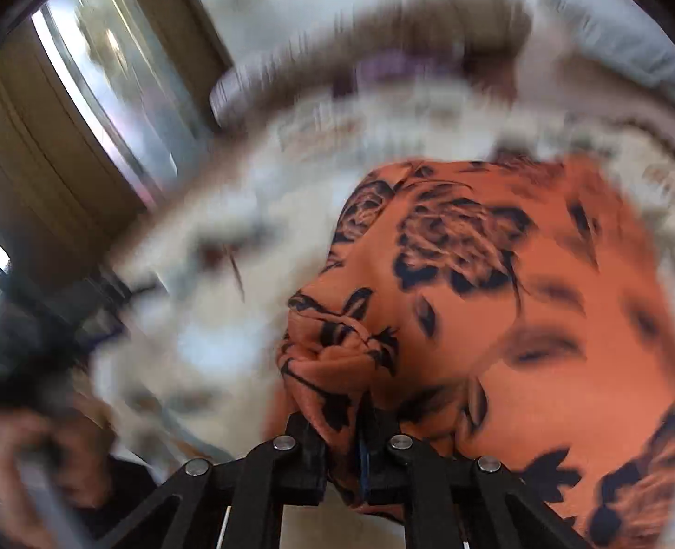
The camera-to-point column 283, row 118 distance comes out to 0.566 meters.
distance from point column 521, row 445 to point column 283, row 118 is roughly 0.670 meters
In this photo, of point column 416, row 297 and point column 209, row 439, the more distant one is point column 209, row 439.
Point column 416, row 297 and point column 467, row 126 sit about 0.383 meters from each other.
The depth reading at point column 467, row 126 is 0.365 meters.
